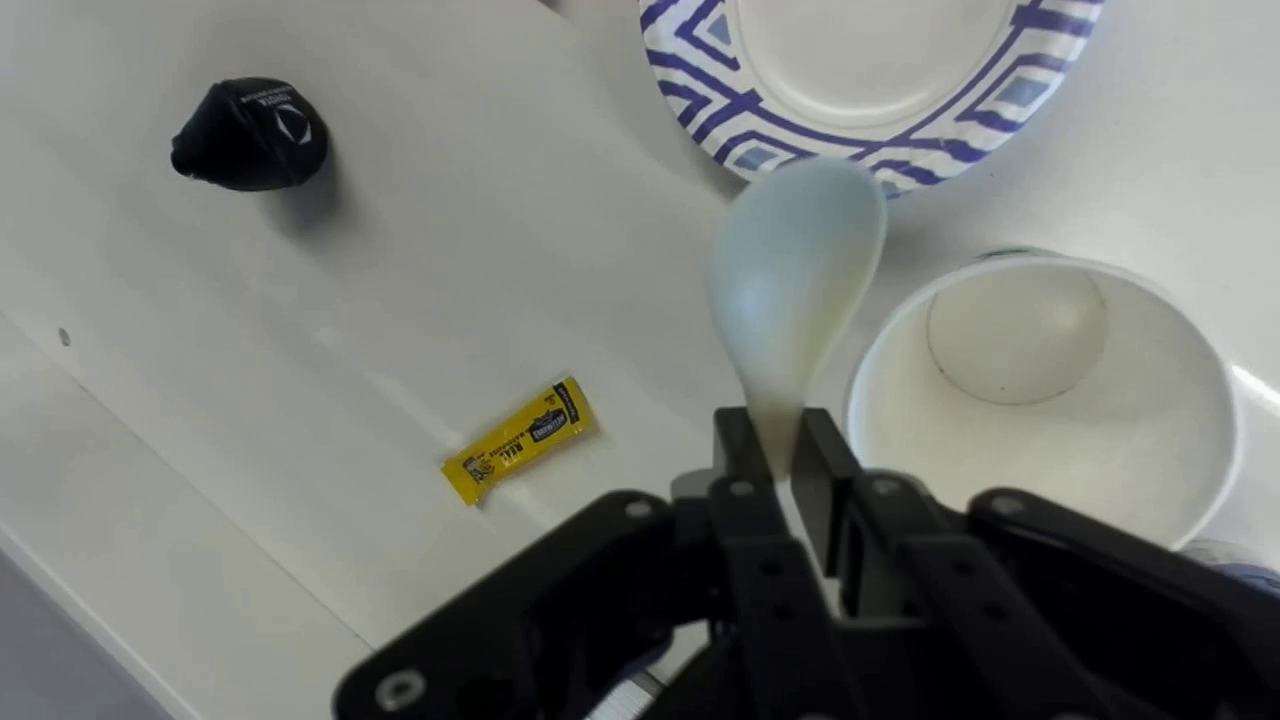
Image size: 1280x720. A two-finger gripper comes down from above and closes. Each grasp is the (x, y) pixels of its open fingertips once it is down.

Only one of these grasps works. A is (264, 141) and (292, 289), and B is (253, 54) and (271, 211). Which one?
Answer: B

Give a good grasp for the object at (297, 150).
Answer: [[248, 56], [276, 210]]

